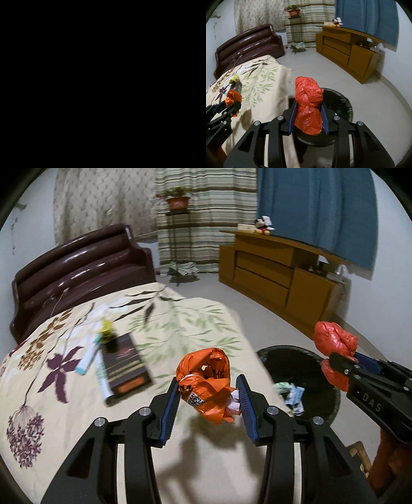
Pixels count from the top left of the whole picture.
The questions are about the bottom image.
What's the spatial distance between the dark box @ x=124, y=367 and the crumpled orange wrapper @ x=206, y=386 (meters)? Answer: 0.124 meters
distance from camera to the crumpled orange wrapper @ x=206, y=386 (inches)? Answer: 3.9 inches
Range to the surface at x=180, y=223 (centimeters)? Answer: 159.3 centimeters
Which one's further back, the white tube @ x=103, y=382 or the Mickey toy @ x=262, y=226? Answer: the Mickey toy
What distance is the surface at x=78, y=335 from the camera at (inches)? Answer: 9.7 inches
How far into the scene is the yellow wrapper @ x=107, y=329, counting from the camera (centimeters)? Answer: 18.5 centimeters
